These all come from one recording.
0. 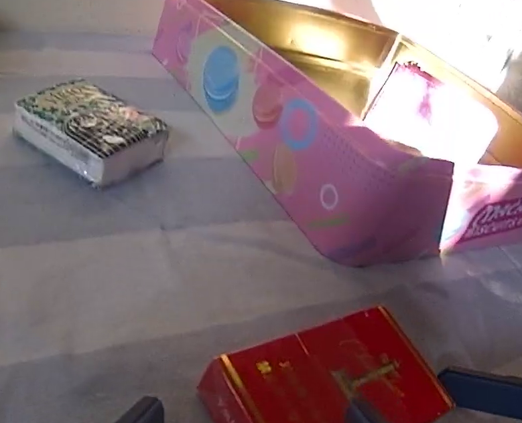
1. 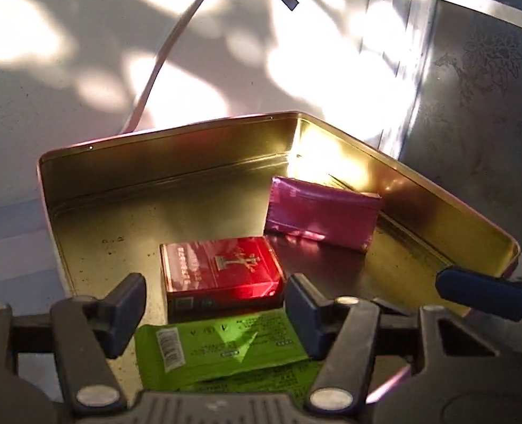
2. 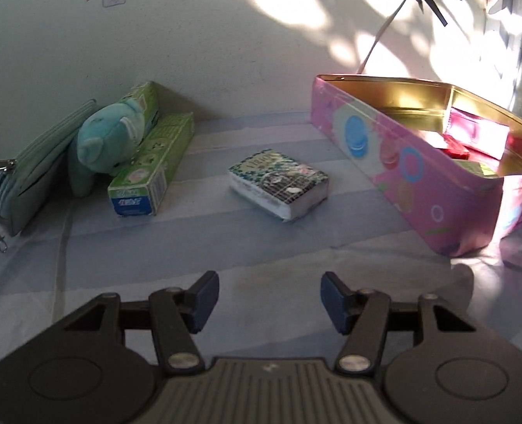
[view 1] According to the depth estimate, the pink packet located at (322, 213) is 34.7 centimetres from the camera.
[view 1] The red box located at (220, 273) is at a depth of 28.3 centimetres.
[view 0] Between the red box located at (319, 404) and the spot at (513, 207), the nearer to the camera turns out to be the red box located at (319, 404).
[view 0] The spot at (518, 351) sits 26.1 centimetres from the camera.
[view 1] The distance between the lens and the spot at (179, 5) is 37.4 centimetres.
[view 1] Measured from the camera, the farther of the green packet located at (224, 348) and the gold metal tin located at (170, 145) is the gold metal tin.
